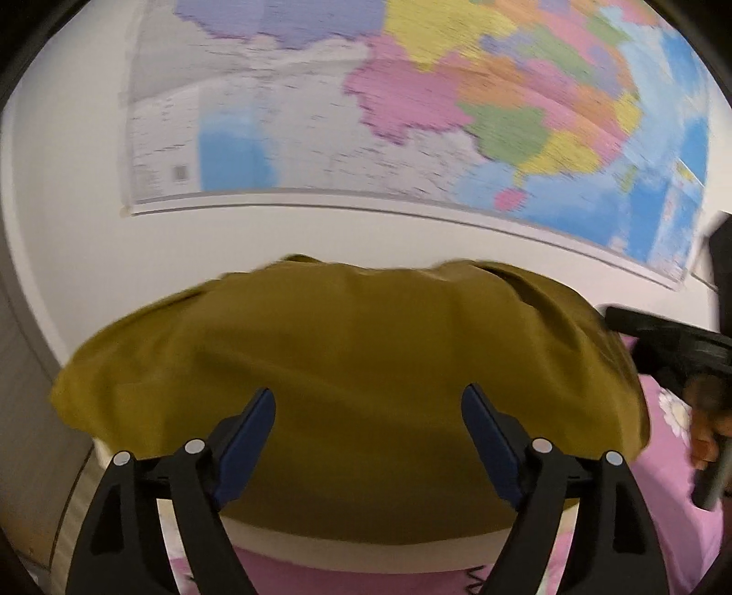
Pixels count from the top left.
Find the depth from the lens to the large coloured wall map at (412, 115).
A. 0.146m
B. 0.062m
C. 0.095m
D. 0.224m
D. 0.224m
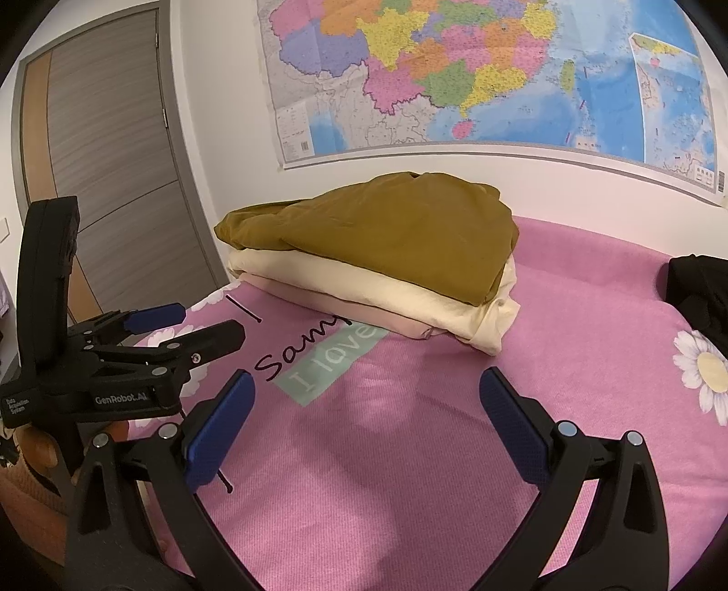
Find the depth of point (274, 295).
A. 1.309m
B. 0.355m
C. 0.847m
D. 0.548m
B. 0.355m
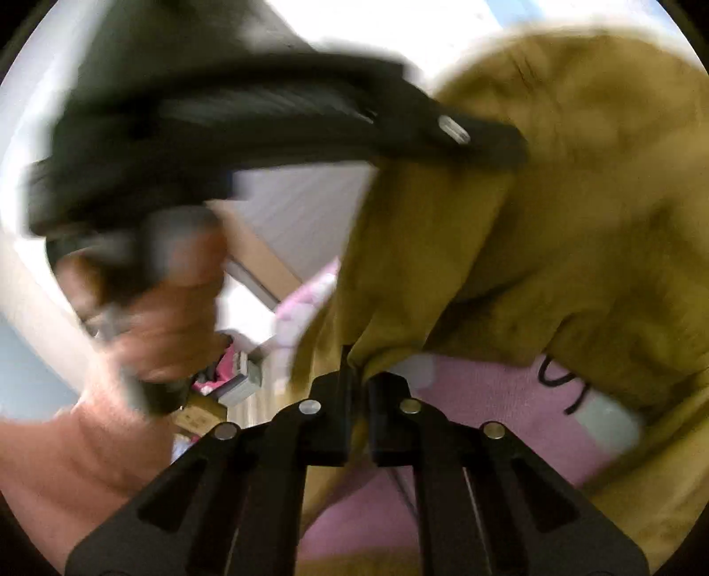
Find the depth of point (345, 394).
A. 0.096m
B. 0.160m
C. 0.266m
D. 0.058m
A. 0.096m
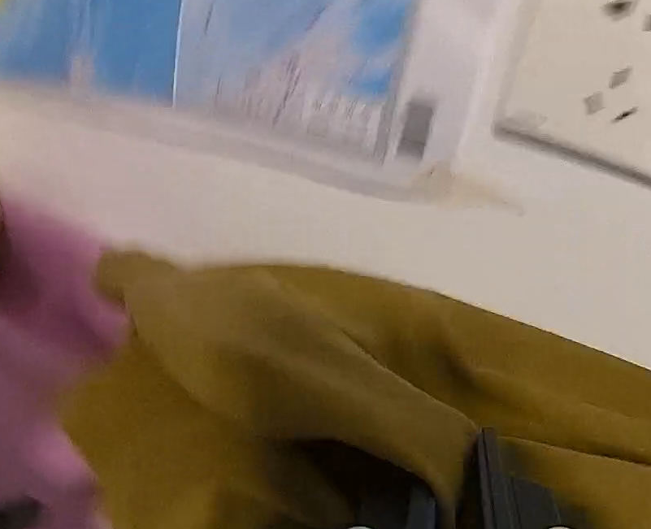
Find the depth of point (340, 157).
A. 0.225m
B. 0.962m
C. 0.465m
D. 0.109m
A. 0.225m
